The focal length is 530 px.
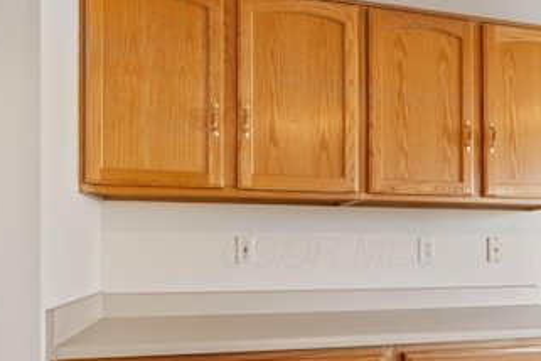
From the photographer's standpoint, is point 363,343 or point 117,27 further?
point 117,27

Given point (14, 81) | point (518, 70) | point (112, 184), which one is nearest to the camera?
point (14, 81)

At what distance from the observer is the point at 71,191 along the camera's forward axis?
1.73 m

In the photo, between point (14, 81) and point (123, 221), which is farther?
point (123, 221)

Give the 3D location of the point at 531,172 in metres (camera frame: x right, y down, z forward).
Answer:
(1.08, -0.03, 2.10)

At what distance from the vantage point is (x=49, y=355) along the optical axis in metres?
1.42

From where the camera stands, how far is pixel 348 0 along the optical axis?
204cm

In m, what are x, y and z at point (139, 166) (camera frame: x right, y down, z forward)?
(-0.43, -0.04, 1.83)

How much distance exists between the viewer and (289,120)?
1.96 metres

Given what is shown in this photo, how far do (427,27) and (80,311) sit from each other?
5.32 feet

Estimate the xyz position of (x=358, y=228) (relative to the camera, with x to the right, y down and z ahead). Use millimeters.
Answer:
(386, 212, 2264)

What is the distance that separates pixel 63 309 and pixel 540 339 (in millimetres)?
1533

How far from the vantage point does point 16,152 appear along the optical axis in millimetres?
1439

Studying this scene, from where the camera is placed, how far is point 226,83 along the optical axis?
193cm

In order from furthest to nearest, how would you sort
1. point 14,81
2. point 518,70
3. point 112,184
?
point 518,70, point 112,184, point 14,81

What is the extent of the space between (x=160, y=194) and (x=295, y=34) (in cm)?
75

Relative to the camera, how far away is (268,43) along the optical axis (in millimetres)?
1973

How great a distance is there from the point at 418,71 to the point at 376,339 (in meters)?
1.06

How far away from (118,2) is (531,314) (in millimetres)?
1915

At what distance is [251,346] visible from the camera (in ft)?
4.98

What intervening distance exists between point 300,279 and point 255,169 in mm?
557

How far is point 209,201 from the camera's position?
6.71 ft

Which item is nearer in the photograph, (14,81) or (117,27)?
(14,81)
